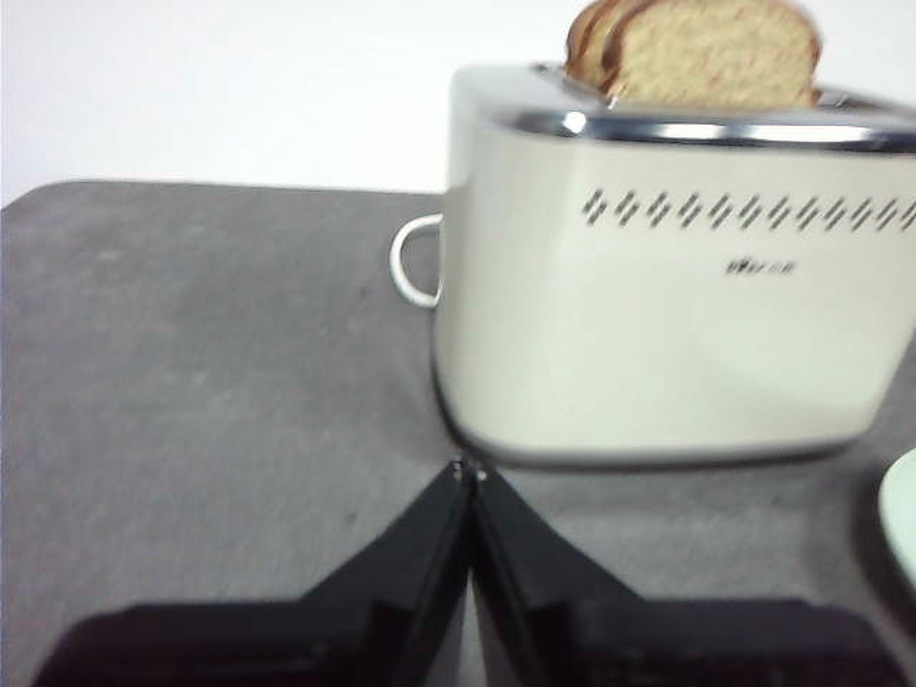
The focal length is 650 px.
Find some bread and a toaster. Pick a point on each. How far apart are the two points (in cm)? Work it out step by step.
Bread: pixel (716, 55), depth ≈ 28.4 cm
Toaster: pixel (673, 274), depth ≈ 28.1 cm
Gap across the image ≈ 9.7 cm
Depth gap = 28.4 − 28.1 = 0.3 cm
Distance = √(gap across the image² + depth gap²) = √(9.7² + 0.3²) = 9.7 cm
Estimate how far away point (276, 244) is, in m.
0.606
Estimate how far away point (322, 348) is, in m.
0.445
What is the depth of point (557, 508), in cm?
32.2
